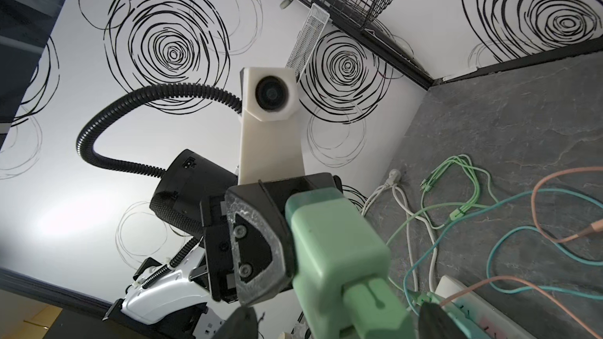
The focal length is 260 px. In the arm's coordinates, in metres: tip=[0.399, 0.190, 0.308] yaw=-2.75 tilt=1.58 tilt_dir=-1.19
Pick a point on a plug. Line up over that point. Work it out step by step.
Plug: at (335, 258)
Where the gripper would land: (333, 315)
Gap right in the image ≈ 0.022 m
Gap up in the image ≈ -0.002 m
Image right, in the arm's axes = (cos(yaw), sin(yaw)) = (cos(-2.75), sin(-2.75)) = (-0.924, -0.382)
Image up, in the arm's axes = (-sin(yaw), cos(yaw)) = (0.382, -0.924)
Move = gap right × image right + gap up × image up = 0.022 × (-0.924, -0.382) + (-0.002) × (0.382, -0.924) = (-0.021, -0.007) m
Target = tip + move = (0.399, 0.190) + (-0.021, -0.007) = (0.378, 0.183) m
Length of the move = √((-0.021)² + (-0.007)²) = 0.022 m
Already lined up (within 0.02 m)? 0.022 ≥ 0.02, so no
